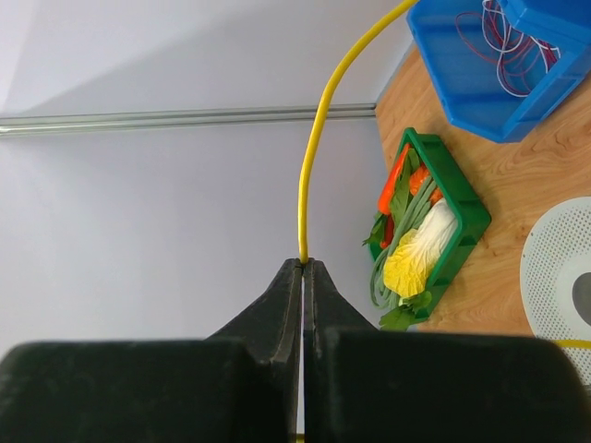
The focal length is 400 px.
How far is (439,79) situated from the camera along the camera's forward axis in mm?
521

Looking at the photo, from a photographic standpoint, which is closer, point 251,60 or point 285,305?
point 285,305

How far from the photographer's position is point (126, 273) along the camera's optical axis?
3.002 ft

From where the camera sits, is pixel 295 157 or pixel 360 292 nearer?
pixel 360 292

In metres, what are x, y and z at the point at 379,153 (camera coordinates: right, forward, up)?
(0.231, 1.074, 0.185)

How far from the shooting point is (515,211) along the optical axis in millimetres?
555

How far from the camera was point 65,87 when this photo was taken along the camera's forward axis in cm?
86.2

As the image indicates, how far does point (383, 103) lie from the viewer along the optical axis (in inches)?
38.33

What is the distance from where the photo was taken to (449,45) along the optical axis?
551mm

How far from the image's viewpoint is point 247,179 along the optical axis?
39.63 inches

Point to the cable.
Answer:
(313, 144)

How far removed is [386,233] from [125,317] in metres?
0.616

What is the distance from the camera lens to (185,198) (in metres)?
0.975

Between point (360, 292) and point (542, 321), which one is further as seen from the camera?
point (360, 292)

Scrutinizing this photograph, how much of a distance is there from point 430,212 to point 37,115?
36.58 inches

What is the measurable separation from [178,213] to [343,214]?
0.410 m

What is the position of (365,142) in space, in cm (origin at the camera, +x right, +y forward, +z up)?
(19.0, 107.3, 21.5)

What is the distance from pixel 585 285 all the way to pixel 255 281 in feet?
2.238
